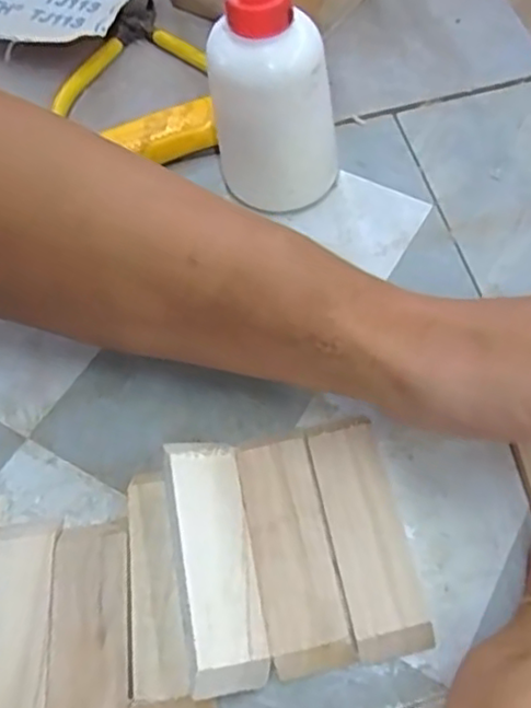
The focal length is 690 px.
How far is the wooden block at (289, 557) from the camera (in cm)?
28.1
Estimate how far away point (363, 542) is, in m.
0.279
